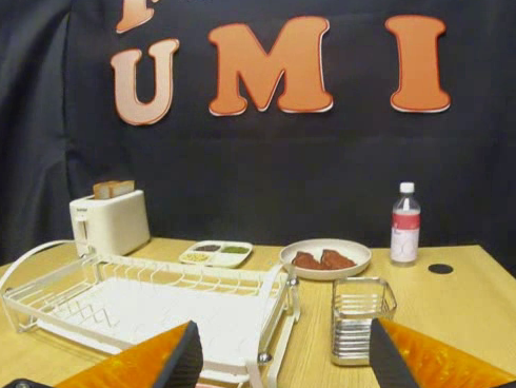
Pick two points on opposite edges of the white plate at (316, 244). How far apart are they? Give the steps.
Actual size ~ 18.8 cm
Edge pixels: (280, 259), (370, 259)
Apparent size = 370 - 280 = 90 px
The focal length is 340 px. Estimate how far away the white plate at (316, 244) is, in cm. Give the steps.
Distance from the camera = focal length * actual size / apparent size = 340 * 18.8 / 90 = 71.0 cm
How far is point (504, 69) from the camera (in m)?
0.685
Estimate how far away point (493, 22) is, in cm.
66.6
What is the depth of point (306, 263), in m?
0.677
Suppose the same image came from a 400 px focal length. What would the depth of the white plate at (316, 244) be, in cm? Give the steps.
Distance from the camera = focal length * actual size / apparent size = 400 * 18.8 / 90 = 83.6 cm
